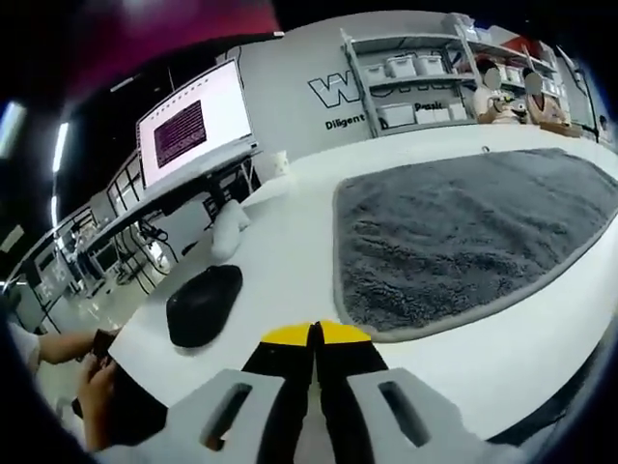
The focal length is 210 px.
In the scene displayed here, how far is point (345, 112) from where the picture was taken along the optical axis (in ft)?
6.587

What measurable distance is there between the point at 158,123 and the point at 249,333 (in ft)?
1.715

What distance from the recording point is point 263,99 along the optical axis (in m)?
2.093

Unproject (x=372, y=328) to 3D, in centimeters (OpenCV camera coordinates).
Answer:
(3.6, 5.9, 11.2)

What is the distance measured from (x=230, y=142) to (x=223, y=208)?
14.0 cm

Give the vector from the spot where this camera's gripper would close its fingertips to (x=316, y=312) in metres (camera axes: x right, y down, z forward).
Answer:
(0.005, 0.007, 0.014)

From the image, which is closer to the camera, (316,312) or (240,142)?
(316,312)

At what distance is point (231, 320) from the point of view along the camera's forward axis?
15.1cm

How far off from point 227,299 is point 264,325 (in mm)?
49

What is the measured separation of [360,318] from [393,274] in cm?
4.8

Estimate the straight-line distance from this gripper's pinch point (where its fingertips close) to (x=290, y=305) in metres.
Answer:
0.033

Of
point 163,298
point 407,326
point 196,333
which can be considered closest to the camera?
point 407,326

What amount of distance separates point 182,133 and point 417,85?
239.1cm

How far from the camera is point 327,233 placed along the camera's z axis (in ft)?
0.801

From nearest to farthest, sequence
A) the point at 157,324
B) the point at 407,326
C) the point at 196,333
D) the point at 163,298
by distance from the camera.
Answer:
1. the point at 407,326
2. the point at 196,333
3. the point at 157,324
4. the point at 163,298

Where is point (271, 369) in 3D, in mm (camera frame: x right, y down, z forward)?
(-16, 52, 63)

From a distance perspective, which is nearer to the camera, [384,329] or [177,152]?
[384,329]

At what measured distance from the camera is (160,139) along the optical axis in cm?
35.0

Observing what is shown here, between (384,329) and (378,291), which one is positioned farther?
(378,291)

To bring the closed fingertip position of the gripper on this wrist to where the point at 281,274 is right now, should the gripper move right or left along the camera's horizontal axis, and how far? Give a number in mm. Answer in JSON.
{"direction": "left", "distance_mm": 29}

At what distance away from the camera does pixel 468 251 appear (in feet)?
0.456

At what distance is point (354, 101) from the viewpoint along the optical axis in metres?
1.929

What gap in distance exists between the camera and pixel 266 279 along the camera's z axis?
0.633 ft

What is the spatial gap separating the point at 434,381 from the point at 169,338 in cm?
21.1

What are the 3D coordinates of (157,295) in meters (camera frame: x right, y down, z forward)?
(-0.217, 0.088, 0.214)

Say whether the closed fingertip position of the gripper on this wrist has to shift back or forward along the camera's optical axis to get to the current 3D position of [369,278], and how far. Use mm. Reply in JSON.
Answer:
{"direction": "forward", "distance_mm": 29}

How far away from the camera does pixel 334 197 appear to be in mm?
360
